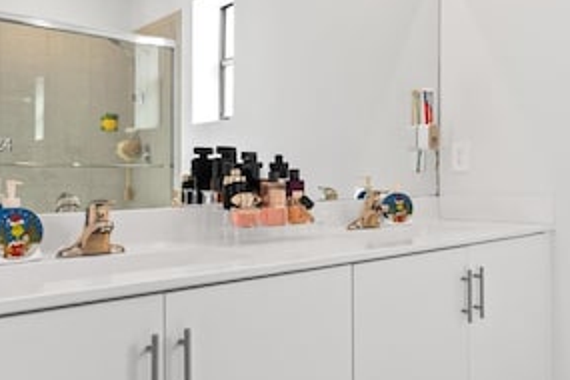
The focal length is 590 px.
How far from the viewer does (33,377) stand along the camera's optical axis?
37.9 inches

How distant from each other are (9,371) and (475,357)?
1.16 metres

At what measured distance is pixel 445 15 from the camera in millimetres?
2261

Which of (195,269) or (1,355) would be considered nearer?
(1,355)

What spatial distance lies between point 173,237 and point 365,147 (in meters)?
0.78

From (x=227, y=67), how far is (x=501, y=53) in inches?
39.0

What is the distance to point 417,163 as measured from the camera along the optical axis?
2234mm

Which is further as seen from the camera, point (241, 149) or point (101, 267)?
point (241, 149)

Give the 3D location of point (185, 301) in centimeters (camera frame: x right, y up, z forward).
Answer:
(-16, -19, 109)

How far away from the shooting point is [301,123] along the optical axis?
1932 mm

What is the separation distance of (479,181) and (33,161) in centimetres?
144

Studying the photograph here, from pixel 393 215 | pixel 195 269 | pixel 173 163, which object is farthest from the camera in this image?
pixel 393 215

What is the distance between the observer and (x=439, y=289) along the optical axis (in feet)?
4.97

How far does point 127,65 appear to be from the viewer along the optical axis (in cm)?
160

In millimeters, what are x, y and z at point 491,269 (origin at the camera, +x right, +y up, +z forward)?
(605, -232, 1666)

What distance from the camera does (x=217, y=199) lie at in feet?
5.48

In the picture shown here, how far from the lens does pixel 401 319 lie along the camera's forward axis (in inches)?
56.1

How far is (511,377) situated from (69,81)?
57.7 inches

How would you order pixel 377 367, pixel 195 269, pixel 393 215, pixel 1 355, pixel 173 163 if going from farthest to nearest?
pixel 393 215 > pixel 173 163 > pixel 377 367 > pixel 195 269 > pixel 1 355

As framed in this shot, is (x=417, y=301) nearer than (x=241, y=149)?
Yes

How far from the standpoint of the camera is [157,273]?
1.13m

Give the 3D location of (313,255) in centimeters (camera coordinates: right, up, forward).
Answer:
(7, -14, 131)

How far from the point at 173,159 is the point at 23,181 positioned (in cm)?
35
